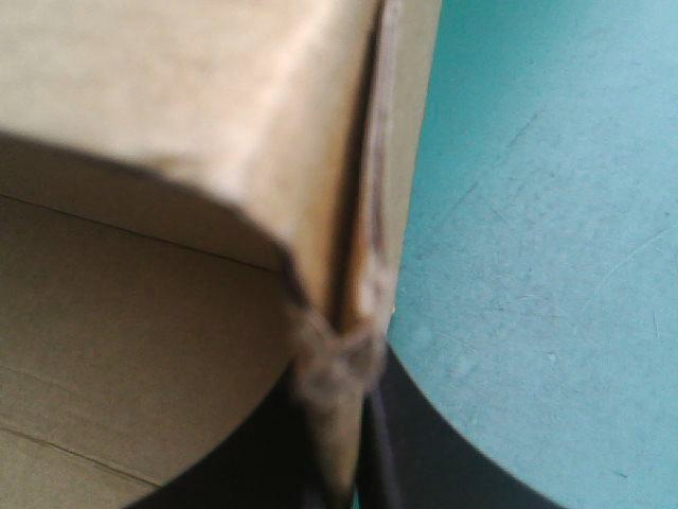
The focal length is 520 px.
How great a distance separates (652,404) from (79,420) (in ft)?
0.762

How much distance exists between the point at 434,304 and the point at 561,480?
0.083 metres

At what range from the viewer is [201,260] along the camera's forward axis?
9.38 inches

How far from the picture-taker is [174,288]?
0.234 metres

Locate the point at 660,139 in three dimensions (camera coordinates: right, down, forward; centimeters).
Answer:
(16.2, -4.5, 26.5)

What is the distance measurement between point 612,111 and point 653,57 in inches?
1.75

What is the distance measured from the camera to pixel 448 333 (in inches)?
9.19

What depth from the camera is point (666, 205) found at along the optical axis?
0.816 feet

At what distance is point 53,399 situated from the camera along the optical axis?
0.222m

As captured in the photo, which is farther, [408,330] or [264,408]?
[408,330]

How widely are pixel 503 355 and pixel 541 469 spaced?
0.045 metres

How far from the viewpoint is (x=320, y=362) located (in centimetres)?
10.0

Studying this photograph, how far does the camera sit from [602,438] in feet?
0.684

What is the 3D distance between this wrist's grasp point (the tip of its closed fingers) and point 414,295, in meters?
0.125

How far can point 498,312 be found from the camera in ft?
0.772

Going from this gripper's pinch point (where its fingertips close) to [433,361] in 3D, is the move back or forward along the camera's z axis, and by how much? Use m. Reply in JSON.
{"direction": "forward", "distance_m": 0.106}

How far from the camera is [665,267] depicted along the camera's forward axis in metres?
0.235

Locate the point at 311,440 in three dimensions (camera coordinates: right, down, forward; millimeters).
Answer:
(-4, 30, 76)

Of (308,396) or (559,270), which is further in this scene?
(559,270)

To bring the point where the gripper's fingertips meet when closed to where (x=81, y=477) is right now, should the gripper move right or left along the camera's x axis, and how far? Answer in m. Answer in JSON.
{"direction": "left", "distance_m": 0.103}

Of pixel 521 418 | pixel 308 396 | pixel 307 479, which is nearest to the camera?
pixel 307 479

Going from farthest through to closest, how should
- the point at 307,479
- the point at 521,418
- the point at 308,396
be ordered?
the point at 521,418
the point at 308,396
the point at 307,479

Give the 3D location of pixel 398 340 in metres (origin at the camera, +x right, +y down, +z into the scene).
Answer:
(0.027, 0.050, 0.234)

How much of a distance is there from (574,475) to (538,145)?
15.4 centimetres

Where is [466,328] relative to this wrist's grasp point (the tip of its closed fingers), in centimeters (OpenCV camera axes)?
(5.6, 1.2, 11.2)

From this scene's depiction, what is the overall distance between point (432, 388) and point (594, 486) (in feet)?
0.226
